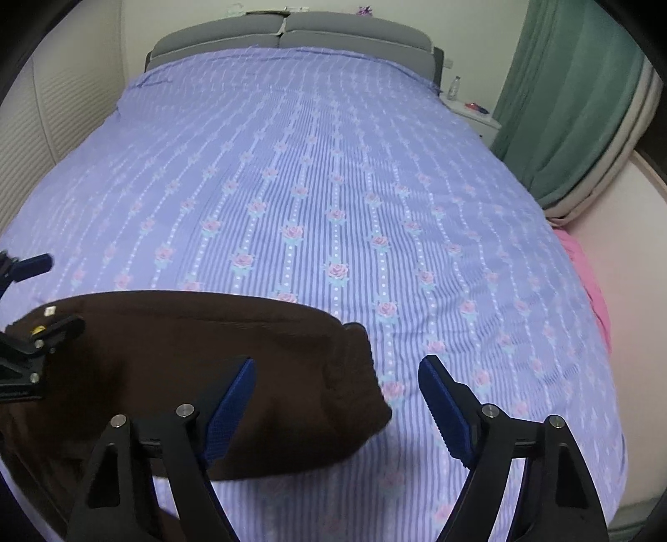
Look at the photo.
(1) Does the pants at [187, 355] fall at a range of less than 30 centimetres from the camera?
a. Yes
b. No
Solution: a. Yes
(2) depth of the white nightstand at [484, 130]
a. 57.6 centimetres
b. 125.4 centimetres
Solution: b. 125.4 centimetres
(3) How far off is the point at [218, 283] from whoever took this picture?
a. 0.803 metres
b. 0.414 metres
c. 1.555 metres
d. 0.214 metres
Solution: d. 0.214 metres
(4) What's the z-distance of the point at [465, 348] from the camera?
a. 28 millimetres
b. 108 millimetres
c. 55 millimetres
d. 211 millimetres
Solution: d. 211 millimetres
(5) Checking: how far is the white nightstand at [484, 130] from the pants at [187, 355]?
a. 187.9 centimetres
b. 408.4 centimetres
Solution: a. 187.9 centimetres
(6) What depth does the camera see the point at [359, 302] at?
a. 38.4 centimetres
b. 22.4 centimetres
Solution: b. 22.4 centimetres
